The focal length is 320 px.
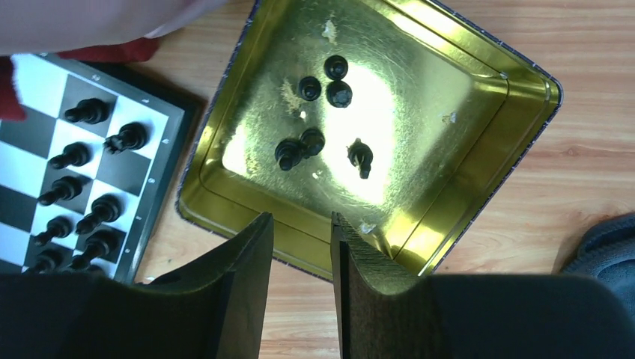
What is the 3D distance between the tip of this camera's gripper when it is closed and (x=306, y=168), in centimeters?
9.2

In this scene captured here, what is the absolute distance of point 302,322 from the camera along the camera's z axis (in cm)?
29.2

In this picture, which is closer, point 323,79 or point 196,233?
point 323,79

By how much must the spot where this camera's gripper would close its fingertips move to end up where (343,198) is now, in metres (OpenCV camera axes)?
(0.028, -0.004, 0.098)

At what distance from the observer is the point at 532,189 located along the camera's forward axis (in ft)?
0.822

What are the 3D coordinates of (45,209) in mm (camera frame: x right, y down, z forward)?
(-193, 23, 229)

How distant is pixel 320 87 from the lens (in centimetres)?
21.5

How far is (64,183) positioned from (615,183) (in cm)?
40.8

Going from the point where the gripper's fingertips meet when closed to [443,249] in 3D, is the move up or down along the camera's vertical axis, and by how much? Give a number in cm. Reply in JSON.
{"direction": "down", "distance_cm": 2.7}

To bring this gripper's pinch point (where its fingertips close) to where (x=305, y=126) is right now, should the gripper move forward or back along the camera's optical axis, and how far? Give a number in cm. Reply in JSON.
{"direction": "forward", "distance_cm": 7.7}

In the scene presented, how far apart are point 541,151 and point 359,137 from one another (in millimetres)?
139

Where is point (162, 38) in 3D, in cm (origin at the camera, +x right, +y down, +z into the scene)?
(-9.8, -9.0, 20.7)

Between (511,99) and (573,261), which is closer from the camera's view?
(511,99)

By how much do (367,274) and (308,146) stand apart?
0.505ft

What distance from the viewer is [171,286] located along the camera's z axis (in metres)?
0.064

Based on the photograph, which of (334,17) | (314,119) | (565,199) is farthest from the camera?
(565,199)

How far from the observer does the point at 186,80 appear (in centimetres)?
21.6

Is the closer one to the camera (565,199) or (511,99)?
(511,99)

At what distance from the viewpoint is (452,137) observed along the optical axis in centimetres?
23.0

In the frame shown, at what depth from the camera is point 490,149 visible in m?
0.213

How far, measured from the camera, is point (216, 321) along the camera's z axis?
0.064 metres

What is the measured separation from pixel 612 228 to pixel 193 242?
1.097ft

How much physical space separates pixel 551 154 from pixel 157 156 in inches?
11.26

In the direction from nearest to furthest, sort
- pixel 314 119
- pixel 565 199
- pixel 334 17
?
pixel 334 17 → pixel 314 119 → pixel 565 199

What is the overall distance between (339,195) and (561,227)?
0.614 feet

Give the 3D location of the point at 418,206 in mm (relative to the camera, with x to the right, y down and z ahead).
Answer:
(81, 23, 249)

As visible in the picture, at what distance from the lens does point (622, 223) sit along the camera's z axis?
0.253m
